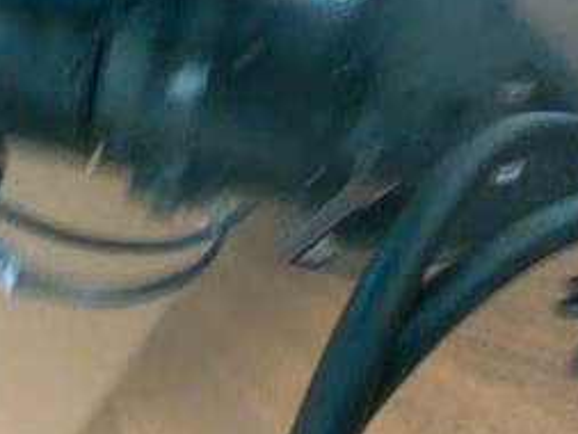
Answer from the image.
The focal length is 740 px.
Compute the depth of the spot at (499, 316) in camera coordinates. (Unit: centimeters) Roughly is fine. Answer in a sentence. The distance between the lens and the spot at (499, 316) is 41 cm.
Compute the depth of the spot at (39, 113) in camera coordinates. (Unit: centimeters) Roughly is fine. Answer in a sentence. The distance between the lens and the spot at (39, 113) is 16 cm.
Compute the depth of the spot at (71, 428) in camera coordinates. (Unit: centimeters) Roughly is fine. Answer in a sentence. The distance between the lens and the spot at (71, 428) is 82 cm.
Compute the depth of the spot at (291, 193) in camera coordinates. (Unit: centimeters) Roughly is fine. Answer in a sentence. The distance between the lens and the spot at (291, 193) is 18 cm.
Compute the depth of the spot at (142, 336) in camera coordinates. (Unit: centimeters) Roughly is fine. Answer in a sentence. The distance between the lens and the spot at (142, 336) is 86 cm.
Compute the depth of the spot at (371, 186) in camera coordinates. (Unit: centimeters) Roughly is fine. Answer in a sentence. The distance between the lens and the spot at (371, 186) is 17 cm.
